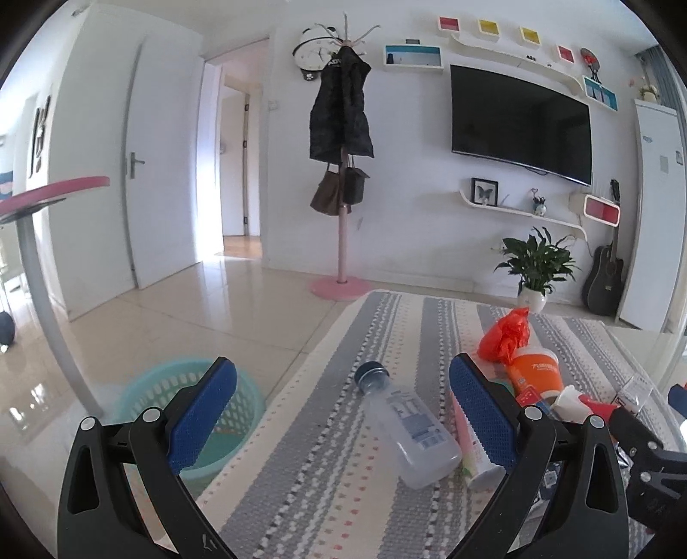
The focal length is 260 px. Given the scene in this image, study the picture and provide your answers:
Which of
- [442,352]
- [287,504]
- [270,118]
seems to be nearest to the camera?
[287,504]

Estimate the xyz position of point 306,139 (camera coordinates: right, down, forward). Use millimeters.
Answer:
(-266, -1025, 1657)

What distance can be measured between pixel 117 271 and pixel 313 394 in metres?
2.016

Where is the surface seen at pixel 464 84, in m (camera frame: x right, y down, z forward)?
(0.760, -1.256, 1.183)

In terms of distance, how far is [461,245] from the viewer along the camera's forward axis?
5.345ft

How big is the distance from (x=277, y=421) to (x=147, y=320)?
4.661 feet

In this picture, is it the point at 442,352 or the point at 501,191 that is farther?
the point at 501,191

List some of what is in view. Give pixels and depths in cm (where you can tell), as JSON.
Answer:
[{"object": "pink-topped stand", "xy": [39, 275]}, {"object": "pink bottle", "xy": [466, 447]}, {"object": "coat rack", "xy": [341, 172], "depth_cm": 140.3}, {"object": "clear bottle", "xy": [408, 430]}, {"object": "teal basket", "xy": [220, 448]}]

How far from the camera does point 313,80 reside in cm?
148.1

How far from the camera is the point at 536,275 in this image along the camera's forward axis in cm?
120.4

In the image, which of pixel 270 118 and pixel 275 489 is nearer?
pixel 275 489

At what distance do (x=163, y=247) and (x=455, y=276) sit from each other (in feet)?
7.464

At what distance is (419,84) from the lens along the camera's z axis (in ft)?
4.340

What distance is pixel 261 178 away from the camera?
6.079 feet

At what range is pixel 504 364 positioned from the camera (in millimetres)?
315

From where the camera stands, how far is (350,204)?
147.1cm

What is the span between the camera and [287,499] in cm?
16.8

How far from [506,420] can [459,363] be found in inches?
1.46
